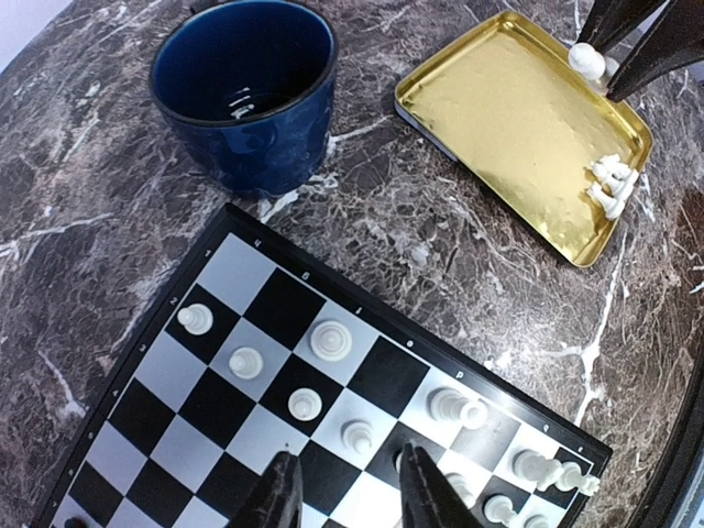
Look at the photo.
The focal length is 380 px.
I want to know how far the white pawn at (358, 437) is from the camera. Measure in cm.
Somewhere near 17.2 cm.
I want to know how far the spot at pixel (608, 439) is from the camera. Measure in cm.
Somewhere near 19.0 cm.
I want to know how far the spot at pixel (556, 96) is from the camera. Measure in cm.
Somewhere near 25.0 cm.
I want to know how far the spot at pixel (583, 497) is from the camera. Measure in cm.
Somewhere near 16.6 cm.
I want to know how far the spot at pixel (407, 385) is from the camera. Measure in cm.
Somewhere near 18.1 cm.
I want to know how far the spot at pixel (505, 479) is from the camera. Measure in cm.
Somewhere near 17.0 cm.
